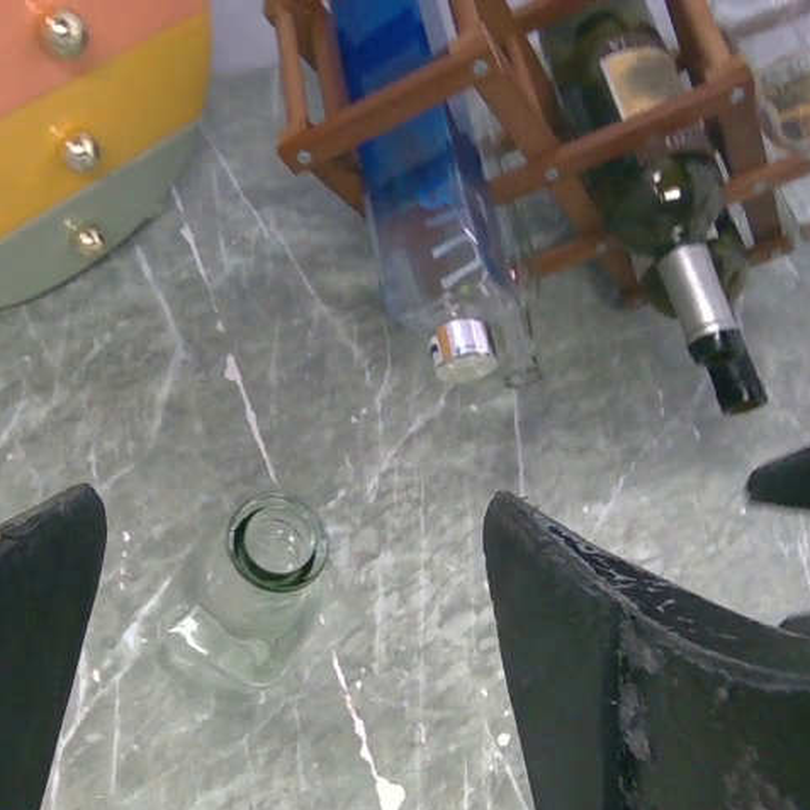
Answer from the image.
Q1. If the camera were level and pointing due north, would the wine bottle @ (656, 191) be toward the west or east?
A1. east

Q2. If the wine bottle @ (656, 191) were pushed straight away from the blue bottle @ (447, 275), which way would it move from the camera's view, left or right?
A2. right

